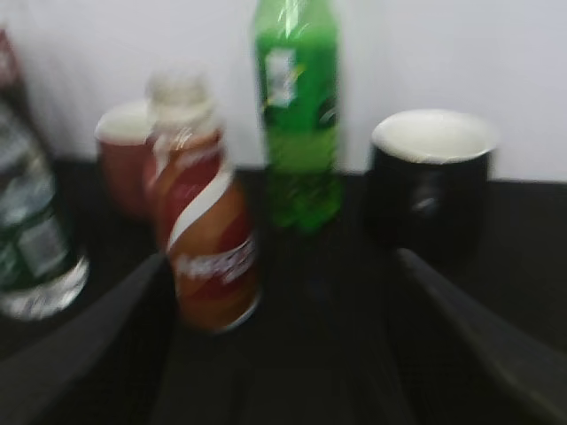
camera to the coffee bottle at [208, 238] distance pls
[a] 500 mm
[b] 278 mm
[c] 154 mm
b
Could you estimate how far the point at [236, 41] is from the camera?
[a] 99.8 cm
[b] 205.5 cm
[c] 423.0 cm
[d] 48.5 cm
d
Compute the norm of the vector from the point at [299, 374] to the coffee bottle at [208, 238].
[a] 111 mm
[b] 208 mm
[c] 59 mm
a
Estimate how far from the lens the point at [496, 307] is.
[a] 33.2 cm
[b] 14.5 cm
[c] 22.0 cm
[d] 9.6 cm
a
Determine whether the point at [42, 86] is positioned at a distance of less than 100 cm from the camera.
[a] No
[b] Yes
b
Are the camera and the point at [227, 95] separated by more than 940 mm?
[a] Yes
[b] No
b
